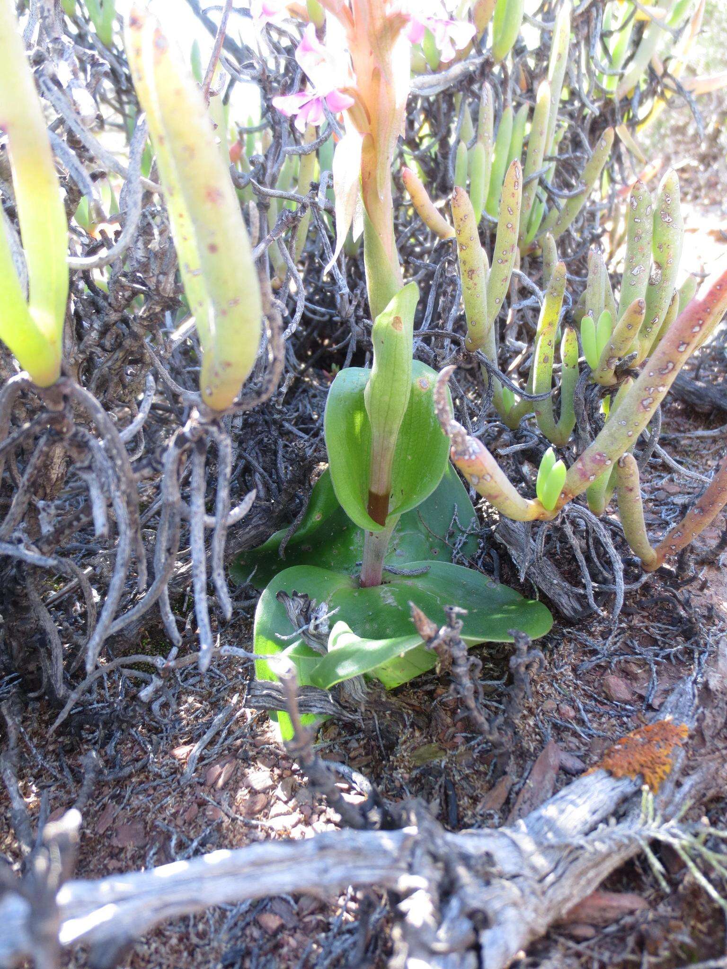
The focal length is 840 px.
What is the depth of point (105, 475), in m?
0.18
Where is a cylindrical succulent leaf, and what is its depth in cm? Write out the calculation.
Location: (199, 213)
Edges: (149, 15), (234, 399)
Span in pixels = √((234 - 149)² + (399 - 15)²) = 393 px
Real span ≈ 7.1 cm
Depth = focal length × real span / span in pixels = 840 × 7.1 / 393 = 15.2 cm
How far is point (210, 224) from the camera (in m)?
0.15
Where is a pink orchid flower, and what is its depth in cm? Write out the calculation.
Location: (321, 82)
Edges: (305, 130), (314, 26)
Span in pixels = √((314 - 305)² + (130 - 26)²) = 104 px
Real span ≈ 2.5 cm
Depth = focal length × real span / span in pixels = 840 × 2.5 / 104 = 20.2 cm
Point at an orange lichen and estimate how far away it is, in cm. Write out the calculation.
Location: (644, 753)
Edges: (588, 772), (688, 732)
Span in pixels = √((688 - 588)² + (772 - 732)²) = 108 px
Real span ≈ 2.5 cm
Depth = focal length × real span / span in pixels = 840 × 2.5 / 108 = 19.4 cm
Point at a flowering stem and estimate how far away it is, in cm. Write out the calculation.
Location: (378, 233)
Edges: (368, 136), (378, 314)
Span in pixels = √((378 - 368)² + (314 - 136)²) = 178 px
Real span ≈ 4.7 cm
Depth = focal length × real span / span in pixels = 840 × 4.7 / 178 = 22.2 cm
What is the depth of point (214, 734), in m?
0.23
